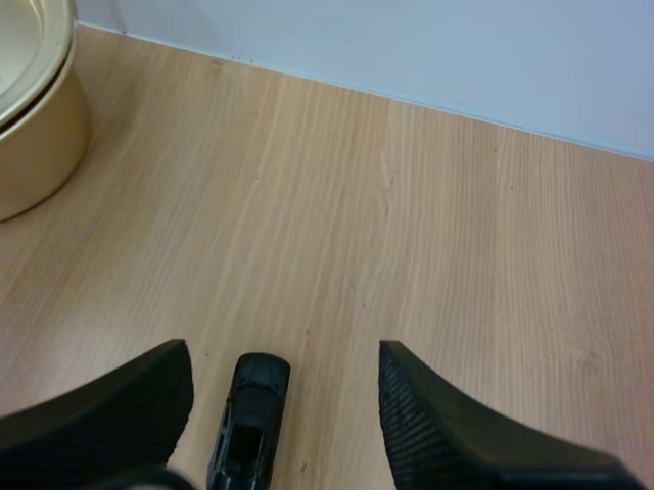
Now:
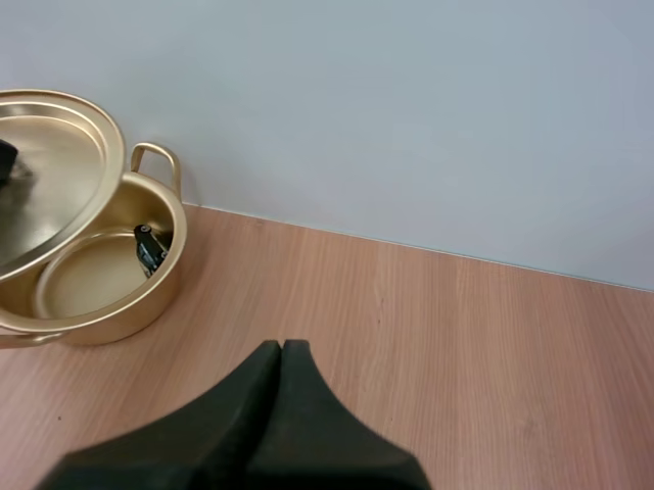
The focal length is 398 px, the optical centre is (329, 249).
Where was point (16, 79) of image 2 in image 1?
out of view
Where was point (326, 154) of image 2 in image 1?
out of view
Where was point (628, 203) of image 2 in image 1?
out of view
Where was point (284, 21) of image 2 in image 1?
out of view
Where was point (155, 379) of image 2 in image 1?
[48, 283]
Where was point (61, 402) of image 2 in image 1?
out of view
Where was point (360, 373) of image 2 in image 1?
[358, 280]
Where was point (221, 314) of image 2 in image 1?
[153, 191]
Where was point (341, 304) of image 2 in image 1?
[333, 183]
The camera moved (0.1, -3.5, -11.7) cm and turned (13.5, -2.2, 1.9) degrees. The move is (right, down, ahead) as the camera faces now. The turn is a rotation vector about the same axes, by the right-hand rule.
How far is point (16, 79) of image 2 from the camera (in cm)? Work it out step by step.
Same point in image 1: out of view, so can't triangulate
Depth by eye ≈ 35.3 cm
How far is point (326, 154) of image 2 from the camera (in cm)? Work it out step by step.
Same point in image 1: out of view, so can't triangulate
Depth by eye ≈ 35.4 cm
